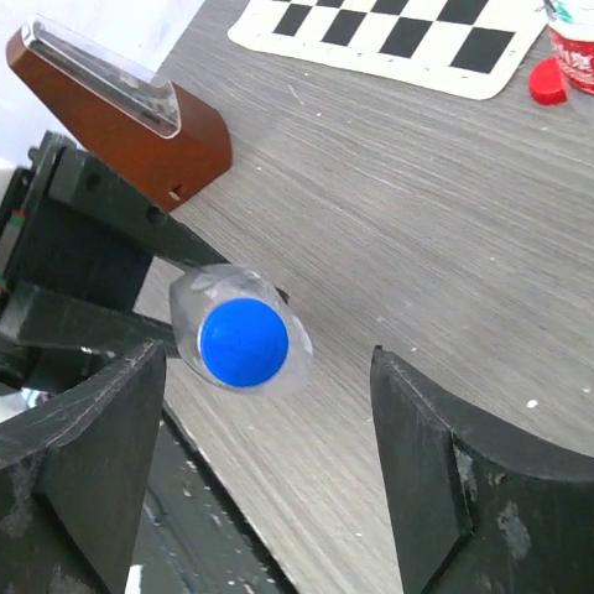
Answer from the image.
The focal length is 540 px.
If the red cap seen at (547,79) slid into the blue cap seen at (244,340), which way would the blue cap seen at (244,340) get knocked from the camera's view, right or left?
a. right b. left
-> b.
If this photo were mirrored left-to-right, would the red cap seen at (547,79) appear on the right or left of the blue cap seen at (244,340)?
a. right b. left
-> b.
